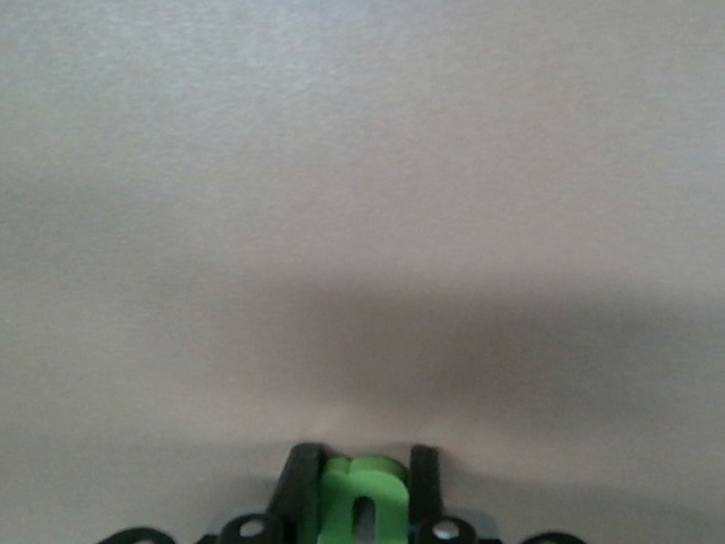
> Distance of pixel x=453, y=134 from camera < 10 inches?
yes
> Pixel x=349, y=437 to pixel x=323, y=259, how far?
1.8 inches
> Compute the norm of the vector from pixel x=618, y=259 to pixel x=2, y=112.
6.1 inches
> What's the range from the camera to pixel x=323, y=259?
6.0 inches
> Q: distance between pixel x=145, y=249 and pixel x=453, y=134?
3.2 inches
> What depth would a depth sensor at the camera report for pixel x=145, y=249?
6.2 inches
